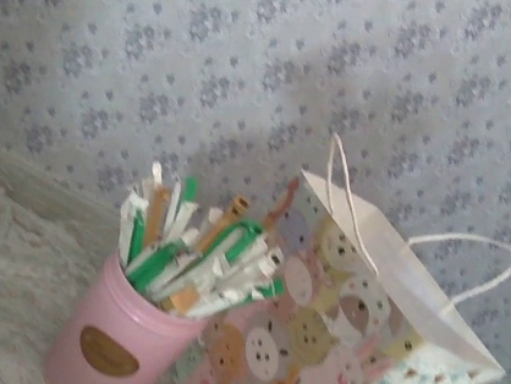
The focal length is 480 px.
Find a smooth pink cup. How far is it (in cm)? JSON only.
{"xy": [104, 355], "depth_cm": 40.3}
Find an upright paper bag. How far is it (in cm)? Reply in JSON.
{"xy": [298, 363], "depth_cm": 40.5}
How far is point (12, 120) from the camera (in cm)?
67.6
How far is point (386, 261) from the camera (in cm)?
40.6
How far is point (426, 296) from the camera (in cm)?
39.6
